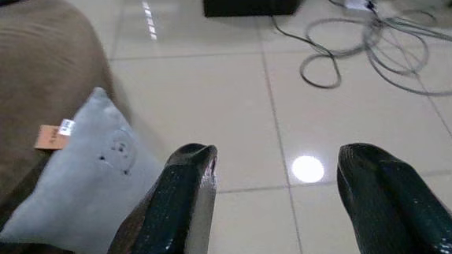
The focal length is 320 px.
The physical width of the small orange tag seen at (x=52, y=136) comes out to 5 centimeters.
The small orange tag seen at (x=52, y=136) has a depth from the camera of 54 centimeters.
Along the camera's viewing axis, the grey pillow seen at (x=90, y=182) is 53 centimeters out.
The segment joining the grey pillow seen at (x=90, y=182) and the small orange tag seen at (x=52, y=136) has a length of 11 centimeters.
